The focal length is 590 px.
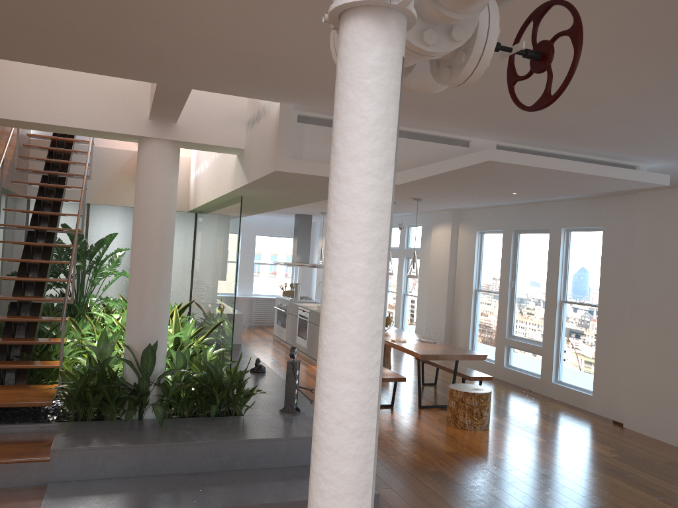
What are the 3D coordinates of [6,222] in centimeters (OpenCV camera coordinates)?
(-421, -40, 743)

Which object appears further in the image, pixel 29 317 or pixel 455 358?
pixel 455 358

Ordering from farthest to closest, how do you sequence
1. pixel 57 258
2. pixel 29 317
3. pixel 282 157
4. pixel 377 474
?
1. pixel 57 258
2. pixel 29 317
3. pixel 377 474
4. pixel 282 157

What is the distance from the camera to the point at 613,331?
23.3 ft

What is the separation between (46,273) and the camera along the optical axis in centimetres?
578

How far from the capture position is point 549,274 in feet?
27.0

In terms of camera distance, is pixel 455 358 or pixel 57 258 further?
pixel 57 258

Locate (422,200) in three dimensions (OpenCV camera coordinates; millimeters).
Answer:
(1031, -670, 7288)

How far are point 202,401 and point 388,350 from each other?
5.03 m

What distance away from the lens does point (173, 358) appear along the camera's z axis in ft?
16.4

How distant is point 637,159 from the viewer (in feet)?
15.9

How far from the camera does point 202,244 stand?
26.4ft

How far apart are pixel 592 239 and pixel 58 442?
657 cm

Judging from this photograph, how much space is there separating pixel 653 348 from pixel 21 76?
6566 millimetres

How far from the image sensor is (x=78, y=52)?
3037 mm

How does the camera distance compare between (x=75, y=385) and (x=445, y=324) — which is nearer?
(x=75, y=385)

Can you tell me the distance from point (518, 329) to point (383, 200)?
28.1 ft

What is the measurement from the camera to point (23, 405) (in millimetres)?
4258

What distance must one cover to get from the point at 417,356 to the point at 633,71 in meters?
4.45

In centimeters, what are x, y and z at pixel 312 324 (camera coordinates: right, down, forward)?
(-43, 116, 969)

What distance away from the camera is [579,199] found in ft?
25.5

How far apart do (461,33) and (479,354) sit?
6.08m

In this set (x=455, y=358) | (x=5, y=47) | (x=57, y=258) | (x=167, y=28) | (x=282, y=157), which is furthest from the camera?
(x=57, y=258)
